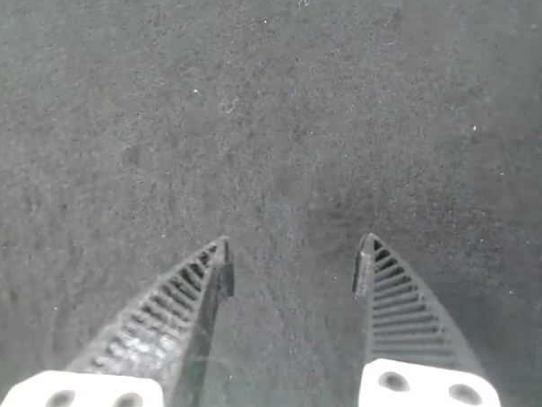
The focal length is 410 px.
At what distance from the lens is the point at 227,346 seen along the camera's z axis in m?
0.167

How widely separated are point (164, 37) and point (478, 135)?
0.502 feet

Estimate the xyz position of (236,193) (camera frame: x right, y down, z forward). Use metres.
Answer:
(-0.015, -0.005, 0.179)

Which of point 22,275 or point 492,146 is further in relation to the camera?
point 22,275

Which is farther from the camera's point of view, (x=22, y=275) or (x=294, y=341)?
(x=22, y=275)

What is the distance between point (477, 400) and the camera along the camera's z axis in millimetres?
76

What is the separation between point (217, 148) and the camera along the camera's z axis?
18.5 cm

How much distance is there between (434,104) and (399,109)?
0.046 ft

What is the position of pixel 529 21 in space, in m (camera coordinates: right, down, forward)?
(0.109, -0.077, 0.171)

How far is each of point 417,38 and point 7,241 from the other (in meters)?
0.213

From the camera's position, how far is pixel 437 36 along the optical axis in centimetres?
17.7

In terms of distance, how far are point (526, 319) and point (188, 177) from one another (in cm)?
14.5

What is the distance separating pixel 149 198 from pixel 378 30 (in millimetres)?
129

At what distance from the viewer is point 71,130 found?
0.202 metres

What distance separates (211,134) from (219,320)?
0.083 metres

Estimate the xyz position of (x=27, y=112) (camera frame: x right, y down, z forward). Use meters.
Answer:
(-0.126, -0.047, 0.210)

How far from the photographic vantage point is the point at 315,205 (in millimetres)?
171

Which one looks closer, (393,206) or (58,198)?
(393,206)

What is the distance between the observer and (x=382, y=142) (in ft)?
0.563

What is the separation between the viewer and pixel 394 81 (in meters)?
0.176

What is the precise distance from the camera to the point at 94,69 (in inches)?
8.16
